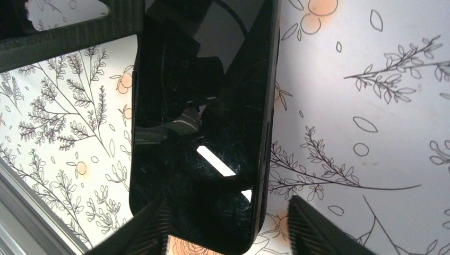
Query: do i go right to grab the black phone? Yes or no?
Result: No
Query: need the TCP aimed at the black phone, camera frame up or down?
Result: Up
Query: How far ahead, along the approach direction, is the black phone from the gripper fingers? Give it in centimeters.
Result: Approximately 2.7 centimeters
